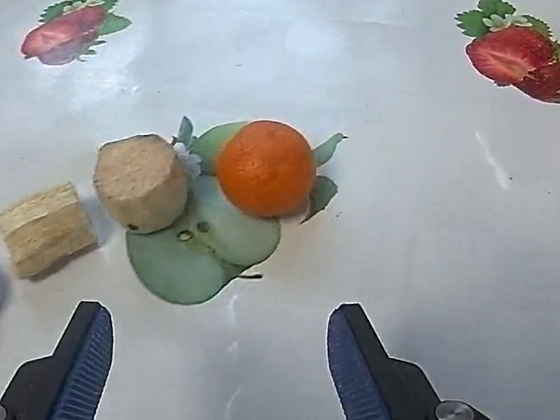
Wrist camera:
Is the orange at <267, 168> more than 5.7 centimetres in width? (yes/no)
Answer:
No.
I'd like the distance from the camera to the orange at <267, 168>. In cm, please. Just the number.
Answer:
18.3
